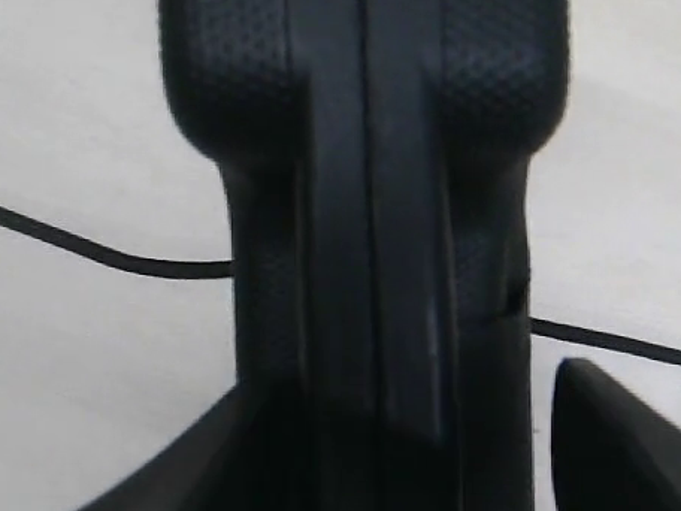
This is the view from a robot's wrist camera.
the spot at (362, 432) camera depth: 8.9 cm.
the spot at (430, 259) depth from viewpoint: 8.8 cm.
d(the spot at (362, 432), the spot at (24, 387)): 26.8 cm.
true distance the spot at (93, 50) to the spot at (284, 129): 25.9 cm.
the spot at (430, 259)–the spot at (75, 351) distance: 26.3 cm.
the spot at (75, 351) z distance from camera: 31.8 cm.
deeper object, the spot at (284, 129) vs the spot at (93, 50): The spot at (93, 50).
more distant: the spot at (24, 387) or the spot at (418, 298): The spot at (24, 387).
